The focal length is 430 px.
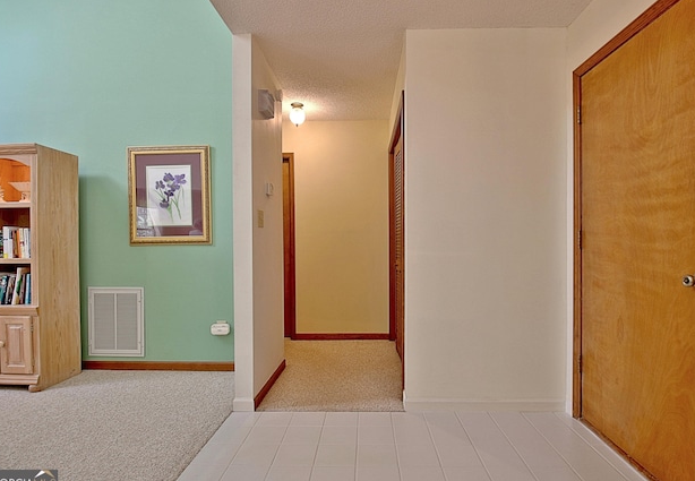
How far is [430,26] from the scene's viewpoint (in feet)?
8.84

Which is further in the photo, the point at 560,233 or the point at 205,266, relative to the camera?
the point at 205,266

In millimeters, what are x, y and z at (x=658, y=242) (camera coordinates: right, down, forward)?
(1344, 10, 1885)

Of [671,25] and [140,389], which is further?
[140,389]

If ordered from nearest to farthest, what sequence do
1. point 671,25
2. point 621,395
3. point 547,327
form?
point 671,25 < point 621,395 < point 547,327

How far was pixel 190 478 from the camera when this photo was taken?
196 cm

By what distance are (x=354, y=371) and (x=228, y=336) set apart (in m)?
1.11

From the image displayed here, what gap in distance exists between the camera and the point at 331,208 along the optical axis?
484 cm

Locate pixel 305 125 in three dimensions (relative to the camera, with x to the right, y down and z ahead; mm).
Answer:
(-472, -1284, 4836)

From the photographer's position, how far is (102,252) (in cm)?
372

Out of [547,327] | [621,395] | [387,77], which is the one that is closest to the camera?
[621,395]

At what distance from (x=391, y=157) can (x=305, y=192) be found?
1025 millimetres

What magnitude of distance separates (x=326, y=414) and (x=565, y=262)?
1760 mm

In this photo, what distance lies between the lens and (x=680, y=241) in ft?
5.75

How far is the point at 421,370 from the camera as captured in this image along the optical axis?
2.72 meters

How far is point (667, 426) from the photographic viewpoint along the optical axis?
1815 mm

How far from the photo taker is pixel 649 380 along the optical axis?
1.93 m

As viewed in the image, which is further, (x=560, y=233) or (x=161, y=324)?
(x=161, y=324)

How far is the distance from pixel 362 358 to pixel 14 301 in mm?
2833

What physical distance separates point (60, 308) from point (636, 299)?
3.89 m

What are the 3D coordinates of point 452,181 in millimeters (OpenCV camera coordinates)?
(656, -368, 2725)

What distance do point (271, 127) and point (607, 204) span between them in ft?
7.55

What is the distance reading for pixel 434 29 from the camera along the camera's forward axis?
2724 millimetres
